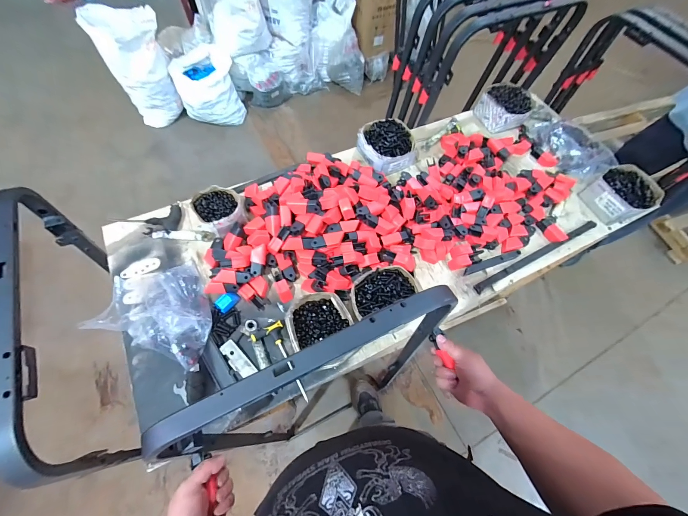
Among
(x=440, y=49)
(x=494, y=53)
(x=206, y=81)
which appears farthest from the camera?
(x=206, y=81)

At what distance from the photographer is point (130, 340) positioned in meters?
0.678

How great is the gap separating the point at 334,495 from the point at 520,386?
1.649 metres

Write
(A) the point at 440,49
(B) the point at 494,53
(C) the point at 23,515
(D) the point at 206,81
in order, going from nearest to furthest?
(A) the point at 440,49, (C) the point at 23,515, (B) the point at 494,53, (D) the point at 206,81

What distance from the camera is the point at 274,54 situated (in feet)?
7.857

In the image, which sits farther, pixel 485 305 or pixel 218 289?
pixel 485 305

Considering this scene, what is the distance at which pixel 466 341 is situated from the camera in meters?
1.756

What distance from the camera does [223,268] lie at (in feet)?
2.309

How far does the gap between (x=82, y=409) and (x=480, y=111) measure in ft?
6.981

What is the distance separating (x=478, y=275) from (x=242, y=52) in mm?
2322

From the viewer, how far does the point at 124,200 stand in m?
1.778

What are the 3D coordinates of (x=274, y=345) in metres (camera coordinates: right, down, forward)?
(-0.163, 0.206, 0.685)

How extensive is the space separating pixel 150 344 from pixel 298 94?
2468mm

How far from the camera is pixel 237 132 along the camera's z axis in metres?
2.204

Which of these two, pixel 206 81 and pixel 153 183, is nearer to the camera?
pixel 153 183

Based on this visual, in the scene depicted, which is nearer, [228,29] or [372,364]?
[372,364]

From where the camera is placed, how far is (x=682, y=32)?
3.398 feet

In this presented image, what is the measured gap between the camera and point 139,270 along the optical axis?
0.751 m

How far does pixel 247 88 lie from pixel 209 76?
0.315 m

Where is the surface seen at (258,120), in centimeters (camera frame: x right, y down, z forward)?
(-63.7, -102.5, 215.9)

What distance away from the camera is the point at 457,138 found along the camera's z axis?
3.485 ft

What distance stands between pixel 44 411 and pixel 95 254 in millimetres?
978

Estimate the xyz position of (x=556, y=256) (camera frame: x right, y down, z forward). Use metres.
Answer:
(0.673, -0.003, 0.918)
